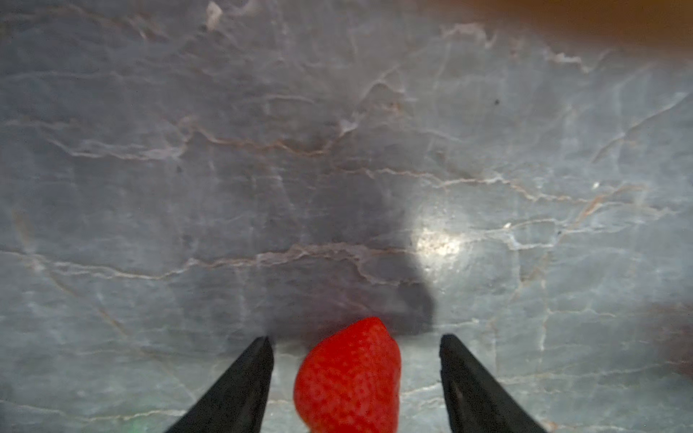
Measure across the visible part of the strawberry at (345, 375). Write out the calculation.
Real span ≈ 3.8 cm
Edge pixels: (297, 375), (400, 375)
Span in the image = 400 − 297 = 103 px
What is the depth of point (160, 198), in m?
0.078
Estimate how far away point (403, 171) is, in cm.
8.2
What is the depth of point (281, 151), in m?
0.076
